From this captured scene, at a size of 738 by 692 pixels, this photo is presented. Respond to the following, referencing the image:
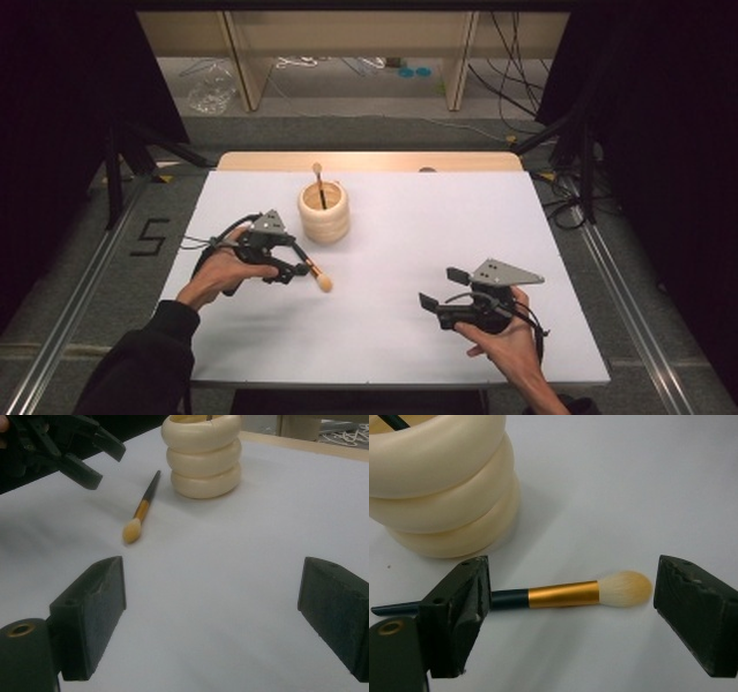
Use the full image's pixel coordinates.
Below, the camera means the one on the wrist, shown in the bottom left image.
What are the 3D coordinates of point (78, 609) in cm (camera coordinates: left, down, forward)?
(2.8, 1.5, 6.6)

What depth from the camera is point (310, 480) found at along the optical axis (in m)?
0.344

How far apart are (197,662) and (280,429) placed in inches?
63.99

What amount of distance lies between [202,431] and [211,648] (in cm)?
22.9

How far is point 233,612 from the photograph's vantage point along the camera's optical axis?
21.0cm

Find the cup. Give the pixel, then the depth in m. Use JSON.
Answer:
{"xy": [204, 459], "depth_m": 0.303}

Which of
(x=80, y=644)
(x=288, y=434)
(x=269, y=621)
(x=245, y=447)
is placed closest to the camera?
(x=80, y=644)

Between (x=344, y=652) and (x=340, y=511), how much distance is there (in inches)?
10.27

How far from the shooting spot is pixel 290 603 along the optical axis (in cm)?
20.6

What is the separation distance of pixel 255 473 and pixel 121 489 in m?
0.211

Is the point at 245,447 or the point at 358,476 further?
the point at 245,447

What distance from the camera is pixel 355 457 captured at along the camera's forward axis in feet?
1.348

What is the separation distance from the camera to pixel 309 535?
0.264 m

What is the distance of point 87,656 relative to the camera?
6.9 cm

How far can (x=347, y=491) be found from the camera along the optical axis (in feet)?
1.022

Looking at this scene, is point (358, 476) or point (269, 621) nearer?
point (269, 621)

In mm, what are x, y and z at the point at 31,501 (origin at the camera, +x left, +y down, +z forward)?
(253, -87, 416)

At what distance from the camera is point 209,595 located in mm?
227
